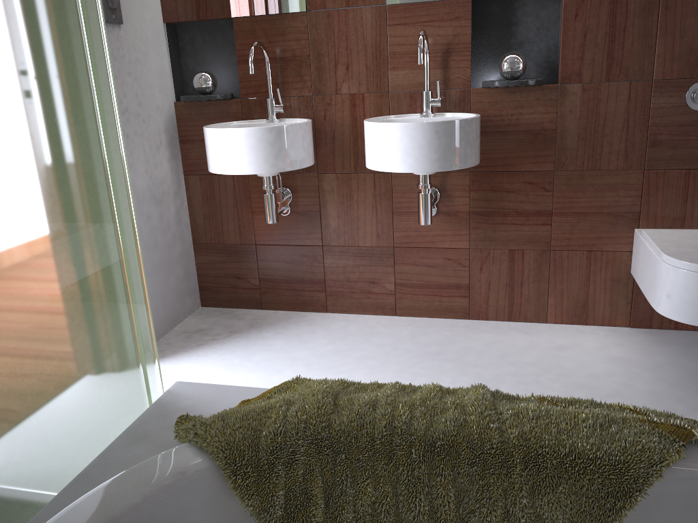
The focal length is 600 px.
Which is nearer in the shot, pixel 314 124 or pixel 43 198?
pixel 43 198

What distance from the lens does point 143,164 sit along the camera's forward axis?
241 centimetres

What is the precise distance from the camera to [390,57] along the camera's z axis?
2.34m

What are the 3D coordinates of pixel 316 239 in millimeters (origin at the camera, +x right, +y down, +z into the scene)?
(-141, -97, 2639)

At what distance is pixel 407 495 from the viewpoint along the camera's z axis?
0.91 m

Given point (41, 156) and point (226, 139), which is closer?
point (41, 156)

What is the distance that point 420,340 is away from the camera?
7.92 ft

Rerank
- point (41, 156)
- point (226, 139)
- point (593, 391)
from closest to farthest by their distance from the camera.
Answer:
point (41, 156) → point (593, 391) → point (226, 139)

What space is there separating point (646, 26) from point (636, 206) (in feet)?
2.09

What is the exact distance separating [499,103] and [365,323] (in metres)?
1.05

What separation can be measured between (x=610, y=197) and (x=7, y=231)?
2079 millimetres

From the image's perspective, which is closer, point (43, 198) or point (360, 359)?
point (43, 198)

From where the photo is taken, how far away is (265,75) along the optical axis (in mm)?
2477

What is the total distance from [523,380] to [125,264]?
146 centimetres

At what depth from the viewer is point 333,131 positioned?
2.48 m

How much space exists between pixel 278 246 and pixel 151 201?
0.57 m

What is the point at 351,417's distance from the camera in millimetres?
949

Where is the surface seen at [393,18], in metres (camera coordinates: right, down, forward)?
(0.17, -0.92, 2.29)

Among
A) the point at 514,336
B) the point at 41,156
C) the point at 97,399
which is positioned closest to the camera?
the point at 41,156

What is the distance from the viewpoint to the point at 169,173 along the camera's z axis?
259 centimetres

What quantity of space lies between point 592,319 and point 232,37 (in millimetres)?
1909

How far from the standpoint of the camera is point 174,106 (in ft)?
8.58

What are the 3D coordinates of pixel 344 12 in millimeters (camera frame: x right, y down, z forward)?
(-17, -959, 2328)
